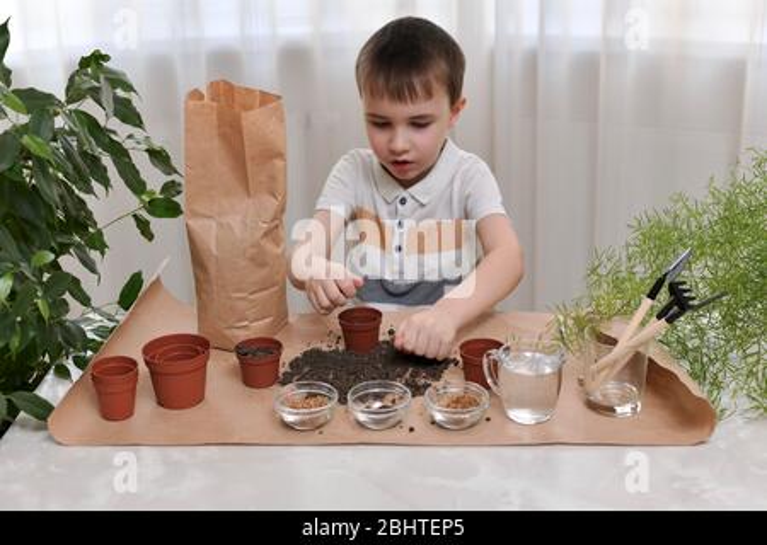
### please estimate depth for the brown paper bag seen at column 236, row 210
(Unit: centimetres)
158.0 cm

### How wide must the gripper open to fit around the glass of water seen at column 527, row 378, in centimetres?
7.6 cm

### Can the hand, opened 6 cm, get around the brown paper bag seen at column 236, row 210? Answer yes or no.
No

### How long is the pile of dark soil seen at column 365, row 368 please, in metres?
0.195 m

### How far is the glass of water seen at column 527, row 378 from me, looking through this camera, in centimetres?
138.8 cm

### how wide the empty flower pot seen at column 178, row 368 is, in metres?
0.080 m

